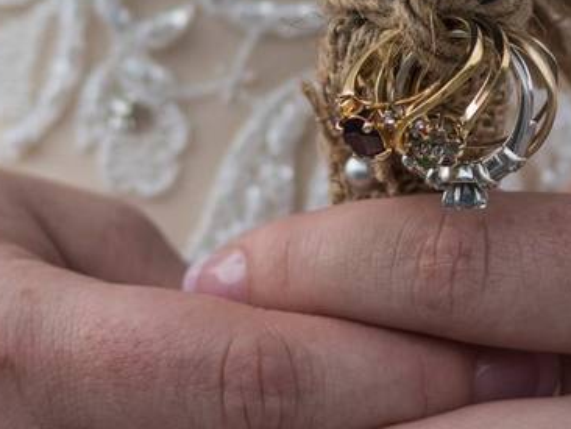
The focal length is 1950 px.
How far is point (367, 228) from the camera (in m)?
0.317
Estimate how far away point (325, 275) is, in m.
0.319
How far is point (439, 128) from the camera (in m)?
0.307
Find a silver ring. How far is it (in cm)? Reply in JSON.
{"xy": [510, 147], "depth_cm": 30.3}
